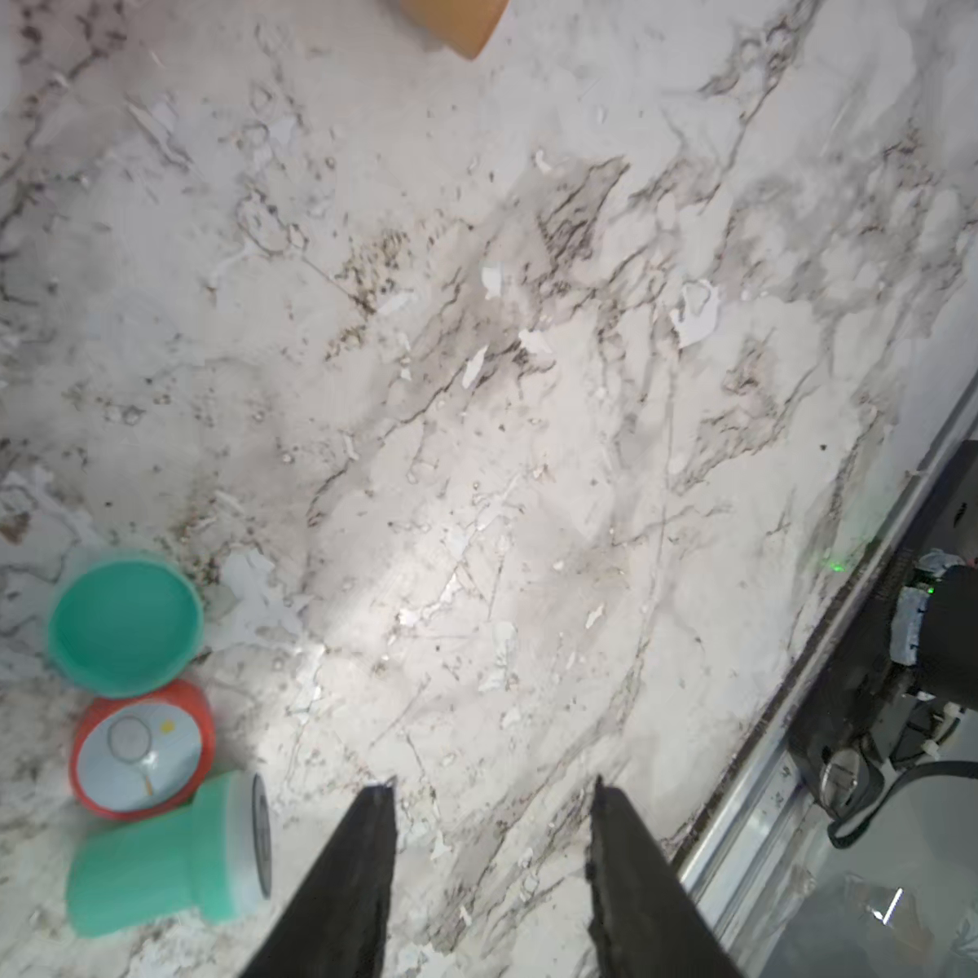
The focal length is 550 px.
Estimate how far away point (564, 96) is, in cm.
15.2
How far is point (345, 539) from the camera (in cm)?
13.7
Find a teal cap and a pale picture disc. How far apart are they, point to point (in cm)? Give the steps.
Teal cap: pixel (124, 625), depth ≈ 10.9 cm
Pale picture disc: pixel (140, 748), depth ≈ 11.5 cm
Gap in the image plane ≈ 2.5 cm
Depth gap = 11.5 - 10.9 = 0.6 cm
Total distance = √(gap in the image plane² + depth gap²) = √(2.5² + 0.6²) = 2.6 cm
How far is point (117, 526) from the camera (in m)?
0.112
